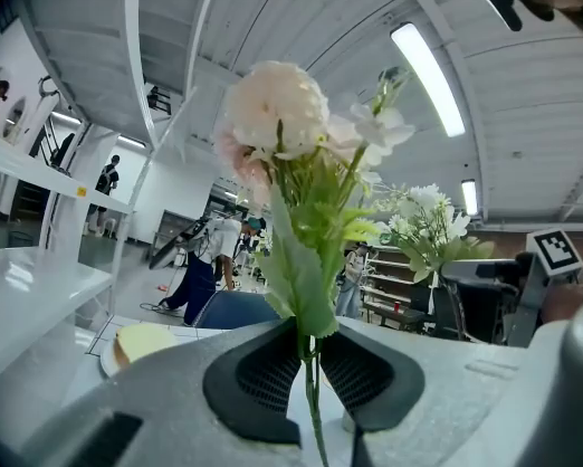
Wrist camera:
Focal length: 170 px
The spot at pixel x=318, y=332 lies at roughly 0.089 metres from the camera.
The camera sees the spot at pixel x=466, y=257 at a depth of 0.176 metres.
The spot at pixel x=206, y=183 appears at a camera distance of 4.308 metres.
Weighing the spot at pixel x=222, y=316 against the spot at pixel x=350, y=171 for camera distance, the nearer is the spot at pixel x=350, y=171.
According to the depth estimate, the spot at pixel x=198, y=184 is 4.202 metres from the camera.
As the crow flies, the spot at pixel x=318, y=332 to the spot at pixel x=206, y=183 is 5.027 metres.
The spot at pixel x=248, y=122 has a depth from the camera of 0.091 metres.
